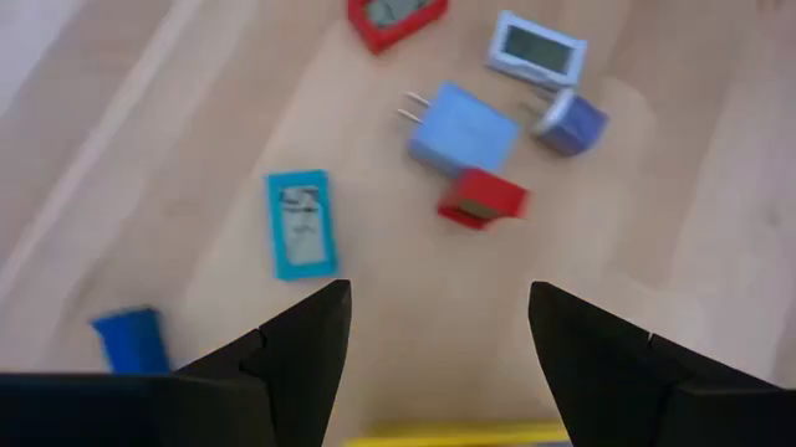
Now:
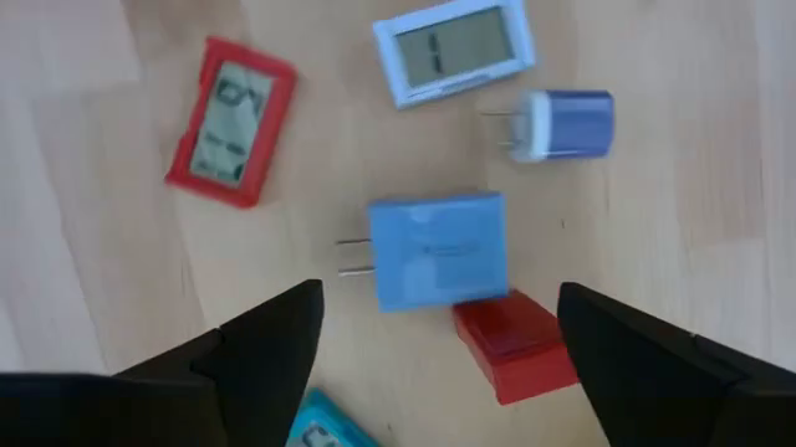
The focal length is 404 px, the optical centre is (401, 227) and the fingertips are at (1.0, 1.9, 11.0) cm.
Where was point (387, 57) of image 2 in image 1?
[499, 31]
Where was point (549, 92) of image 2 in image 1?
[575, 93]
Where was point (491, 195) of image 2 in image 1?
[510, 123]
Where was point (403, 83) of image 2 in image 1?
[498, 49]
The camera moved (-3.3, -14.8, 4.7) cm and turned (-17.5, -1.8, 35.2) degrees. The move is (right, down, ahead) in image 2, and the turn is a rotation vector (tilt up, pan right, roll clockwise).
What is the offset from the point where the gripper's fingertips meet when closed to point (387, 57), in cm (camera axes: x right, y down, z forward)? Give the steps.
Match in image 1: (499, 31)
Lens distortion: small
With the camera's turn undone = (499, 31) rotated by (17.5, 1.8, -35.2) degrees = (330, -182)
Parallax in y = -182 - 57 = -239 px
Pixels from centre = -182 - 227 = -409 px
Depth = (focal length * move down - pixels from centre * move ahead) / parallax = (404 * (-14.8) - (-409) * 4.7) / (-239) = (-5979.2 - (-1922.3)) / (-239) = -4056.9 / (-239) = 17.0 cm
Right of the camera = (x - centre x) * depth / focal length = (387 - 401) * 17.0 / 404 = -0.6 cm
Down from the camera = (y - centre y) * depth / focal length = (57 - 227) * 17.0 / 404 = -7.2 cm
Offset = (right, down, depth) - fingertips = (-0.6, -7.2, 17.0) - (1.0, 1.9, 11.0) = (-1.6, -9.1, 6.0) cm
If I closed now, would that point be between the fingertips? no
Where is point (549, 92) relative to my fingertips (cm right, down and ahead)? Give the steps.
Match in image 1: (575, 93)
Lens distortion: small
With the camera's turn undone = (575, 93) rotated by (17.5, 1.8, -35.2) degrees = (451, -166)
Parallax in y = -166 - 92 = -258 px
Pixels from centre = -166 - 227 = -393 px
Depth = (focal length * move down - pixels from centre * move ahead) / parallax = (404 * (-14.8) - (-393) * 4.7) / (-258) = (-5979.2 - (-1847.1)) / (-258) = -4132.1 / (-258) = 16.0 cm
Right of the camera = (x - centre x) * depth / focal length = (549 - 401) * 16.0 / 404 = 5.9 cm
Down from the camera = (y - centre y) * depth / focal length = (92 - 227) * 16.0 / 404 = -5.3 cm
Offset = (right, down, depth) - fingertips = (5.9, -5.3, 16.0) - (1.0, 1.9, 11.0) = (4.9, -7.2, 5.0) cm
If I closed now, would that point be between the fingertips? no
